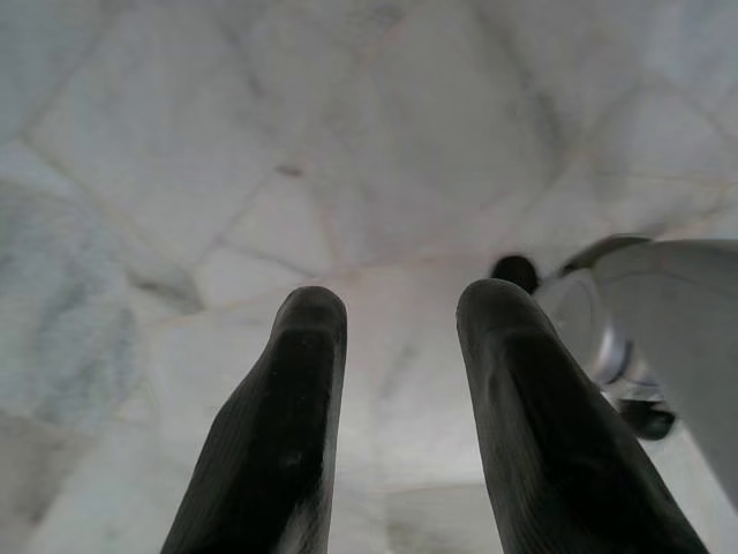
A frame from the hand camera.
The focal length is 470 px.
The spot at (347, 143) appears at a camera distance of 63 cm.
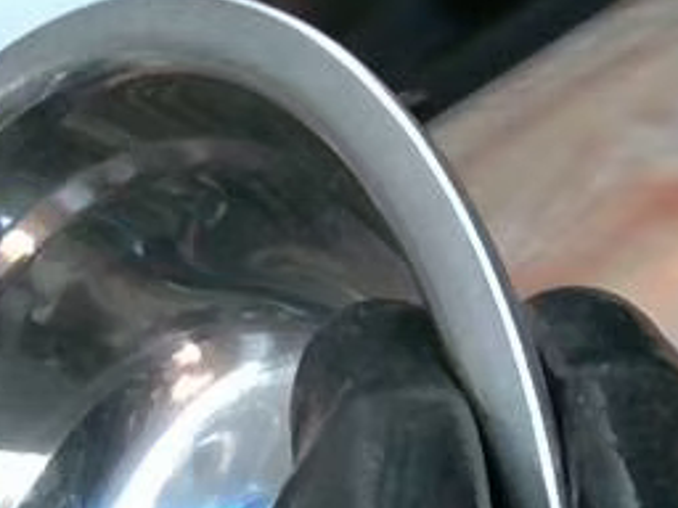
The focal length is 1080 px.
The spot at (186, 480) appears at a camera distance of 16 cm.
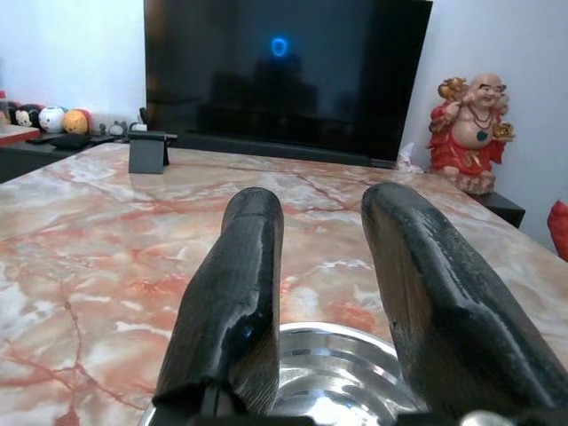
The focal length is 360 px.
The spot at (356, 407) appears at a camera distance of 23 cm.
